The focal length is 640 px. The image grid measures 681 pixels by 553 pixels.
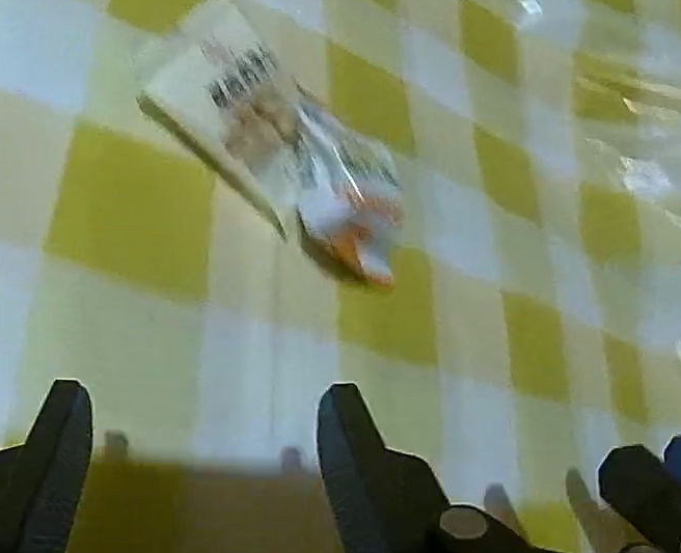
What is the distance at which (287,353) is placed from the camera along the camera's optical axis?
0.732 ft

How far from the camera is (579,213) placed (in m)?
0.428

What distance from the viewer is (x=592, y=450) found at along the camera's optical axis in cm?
33.6

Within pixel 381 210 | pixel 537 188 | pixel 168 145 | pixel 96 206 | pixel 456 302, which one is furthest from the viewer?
pixel 537 188

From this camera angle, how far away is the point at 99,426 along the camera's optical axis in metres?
0.169

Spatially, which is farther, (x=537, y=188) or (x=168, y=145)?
(x=537, y=188)

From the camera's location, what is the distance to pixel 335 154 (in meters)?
0.235

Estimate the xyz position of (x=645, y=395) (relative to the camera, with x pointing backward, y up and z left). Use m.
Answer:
(-0.407, -0.084, -0.216)

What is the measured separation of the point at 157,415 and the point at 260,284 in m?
0.064

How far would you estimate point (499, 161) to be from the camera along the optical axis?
38.3cm

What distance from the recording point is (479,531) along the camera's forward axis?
0.266ft

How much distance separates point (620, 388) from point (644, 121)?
20.1cm

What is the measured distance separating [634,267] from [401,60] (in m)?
0.229

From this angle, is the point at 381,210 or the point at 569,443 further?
the point at 569,443

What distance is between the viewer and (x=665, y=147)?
1.432 ft

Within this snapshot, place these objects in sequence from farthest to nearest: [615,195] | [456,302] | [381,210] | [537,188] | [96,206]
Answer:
[615,195]
[537,188]
[456,302]
[381,210]
[96,206]

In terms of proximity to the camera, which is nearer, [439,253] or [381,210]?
[381,210]

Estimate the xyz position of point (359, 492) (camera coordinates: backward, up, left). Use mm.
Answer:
(-94, -33, -4)

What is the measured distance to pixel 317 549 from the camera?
7.94 inches

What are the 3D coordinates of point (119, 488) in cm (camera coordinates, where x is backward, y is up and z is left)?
(-16.7, -6.1, 6.0)

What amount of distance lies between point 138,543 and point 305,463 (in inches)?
2.59

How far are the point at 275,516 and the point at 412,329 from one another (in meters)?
0.105

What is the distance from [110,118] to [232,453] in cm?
12.3
